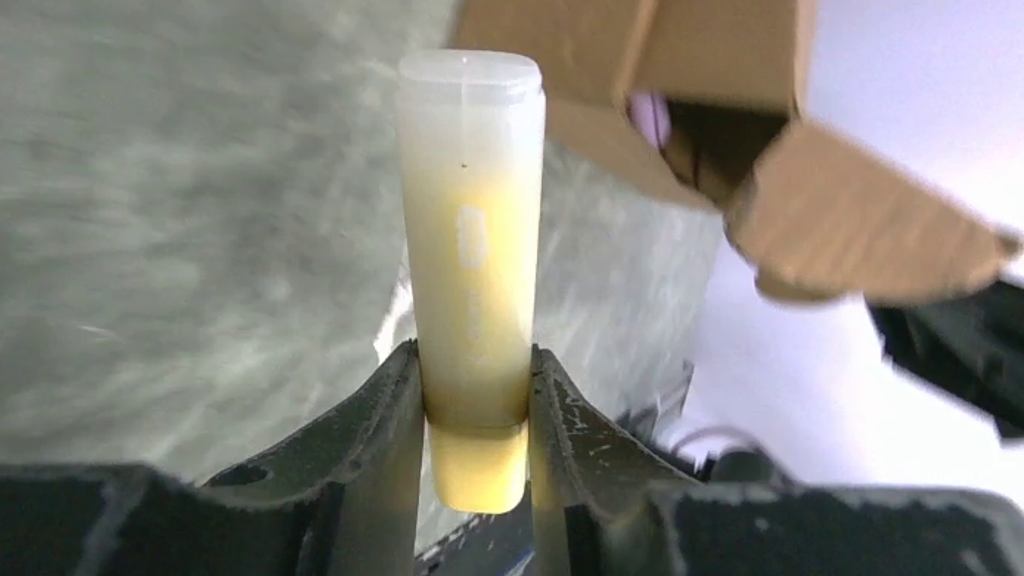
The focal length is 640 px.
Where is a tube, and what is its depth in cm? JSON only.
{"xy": [471, 90], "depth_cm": 9.5}
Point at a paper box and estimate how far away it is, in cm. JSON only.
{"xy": [649, 9], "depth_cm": 18.2}
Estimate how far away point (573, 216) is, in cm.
33.5
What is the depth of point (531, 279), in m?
0.123
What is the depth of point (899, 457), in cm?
72.0
